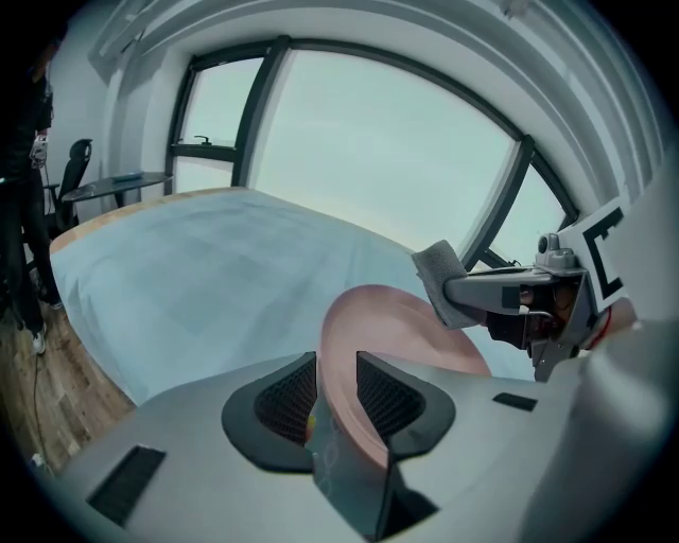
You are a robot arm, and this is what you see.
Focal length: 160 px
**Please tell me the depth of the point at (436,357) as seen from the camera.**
The camera is separated from the point at (436,357) by 20.4 centimeters.

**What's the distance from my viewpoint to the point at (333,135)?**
Along the camera's viewing axis, the point at (333,135) is 76.9 centimeters out.

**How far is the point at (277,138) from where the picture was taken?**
The point at (277,138) sits 81.1 centimeters from the camera.

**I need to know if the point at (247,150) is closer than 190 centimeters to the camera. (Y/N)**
Y

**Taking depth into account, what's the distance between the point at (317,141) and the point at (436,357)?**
The straight-line distance between the point at (317,141) and the point at (436,357) is 112.6 centimeters.

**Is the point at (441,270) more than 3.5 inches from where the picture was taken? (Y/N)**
Y

